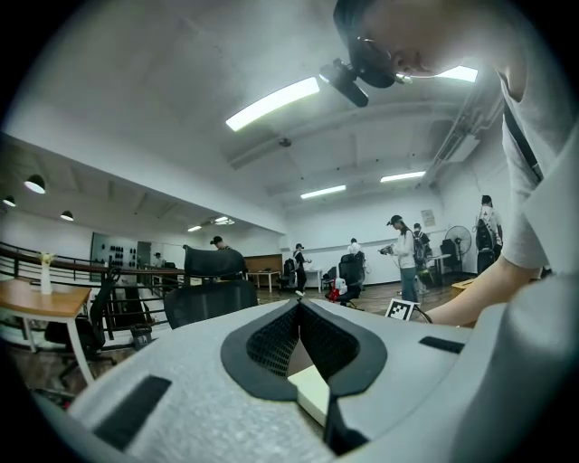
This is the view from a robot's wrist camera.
Prompt: From where this photo was taken, how far away is the spot at pixel (299, 131) in metres?
Response: approx. 2.32 m

Prompt: From where this photo was taken, how far away is the spot at pixel (412, 158) in metres?
Response: approx. 2.78 m

Prompt: From where this photo was taken, how far away is the spot at pixel (328, 239) in metres?
Response: approx. 4.64 m

Prompt: From where this photo was taken, how far away is the spot at pixel (305, 265) in metres?
Response: approx. 4.88 m

